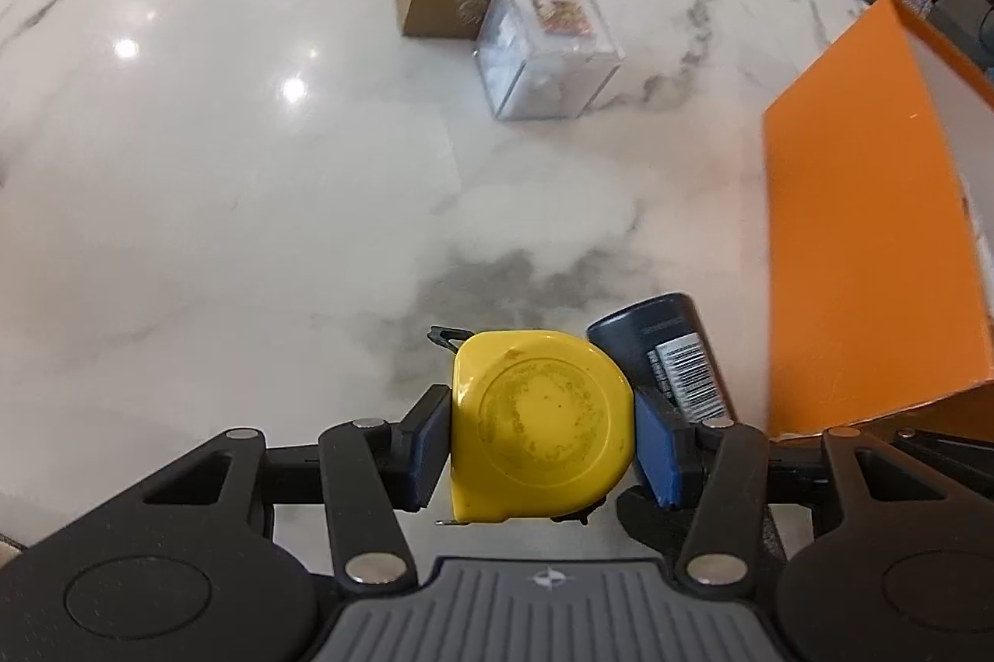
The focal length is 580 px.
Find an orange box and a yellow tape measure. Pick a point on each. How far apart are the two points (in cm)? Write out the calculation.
Orange box: pixel (857, 248), depth ≈ 22.7 cm
Yellow tape measure: pixel (546, 404), depth ≈ 14.3 cm
Offset across the image ≈ 14.0 cm
Depth offset = 22.7 − 14.3 = 8.4 cm
Total distance = √(offset across the image² + depth offset²) = √(14.0² + 8.4²) = 16.3 cm
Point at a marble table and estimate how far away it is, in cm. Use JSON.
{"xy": [233, 208], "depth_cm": 19.5}
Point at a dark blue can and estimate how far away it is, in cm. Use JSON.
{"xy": [655, 349], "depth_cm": 17.8}
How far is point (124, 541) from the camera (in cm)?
5.4
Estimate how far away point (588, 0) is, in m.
0.249
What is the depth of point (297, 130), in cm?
21.9
